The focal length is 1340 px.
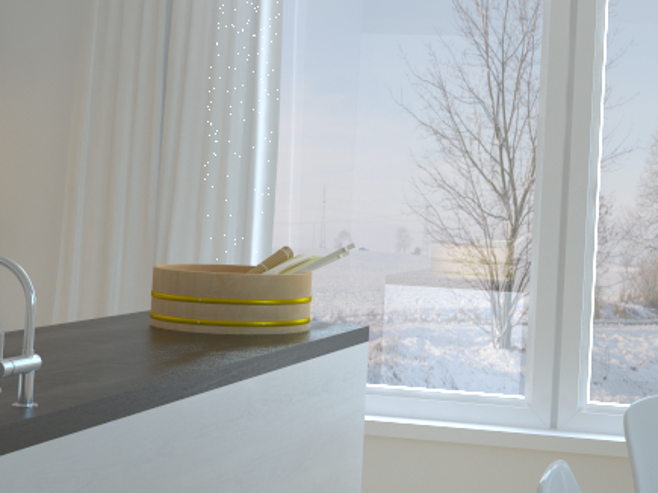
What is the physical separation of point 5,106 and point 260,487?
2.57 m

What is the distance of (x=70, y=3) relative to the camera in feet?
15.8

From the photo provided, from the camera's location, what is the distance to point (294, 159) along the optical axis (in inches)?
184

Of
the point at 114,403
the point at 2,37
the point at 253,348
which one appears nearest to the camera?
the point at 114,403

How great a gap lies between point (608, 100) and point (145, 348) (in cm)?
213

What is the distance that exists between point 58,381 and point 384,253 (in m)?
2.41

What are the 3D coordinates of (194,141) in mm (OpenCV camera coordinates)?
(-448, -356, 4585)

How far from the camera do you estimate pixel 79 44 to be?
4.75m

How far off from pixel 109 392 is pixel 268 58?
8.36ft

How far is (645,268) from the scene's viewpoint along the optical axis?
4.30m

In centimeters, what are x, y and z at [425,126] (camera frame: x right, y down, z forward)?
(33, -41, 452)

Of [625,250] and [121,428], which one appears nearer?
[121,428]

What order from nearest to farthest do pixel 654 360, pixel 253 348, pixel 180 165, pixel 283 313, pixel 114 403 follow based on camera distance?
pixel 114 403, pixel 253 348, pixel 283 313, pixel 654 360, pixel 180 165

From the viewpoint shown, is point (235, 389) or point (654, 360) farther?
point (654, 360)

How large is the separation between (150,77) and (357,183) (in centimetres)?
79

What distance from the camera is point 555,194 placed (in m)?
4.35

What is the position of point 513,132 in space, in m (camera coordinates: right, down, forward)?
(0.61, -0.38, 4.43)

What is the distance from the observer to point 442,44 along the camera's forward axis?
4498 millimetres

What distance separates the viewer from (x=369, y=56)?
458 cm

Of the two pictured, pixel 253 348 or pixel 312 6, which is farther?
pixel 312 6

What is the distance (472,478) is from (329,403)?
1.39 metres

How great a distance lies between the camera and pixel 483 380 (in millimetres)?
4479

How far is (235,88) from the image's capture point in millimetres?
4540
